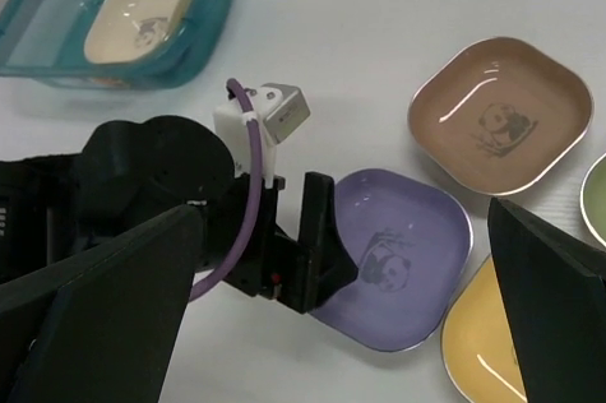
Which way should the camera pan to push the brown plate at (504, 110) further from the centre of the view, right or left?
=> left
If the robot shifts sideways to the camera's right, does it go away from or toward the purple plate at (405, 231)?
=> toward
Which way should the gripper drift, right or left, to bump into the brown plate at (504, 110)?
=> right
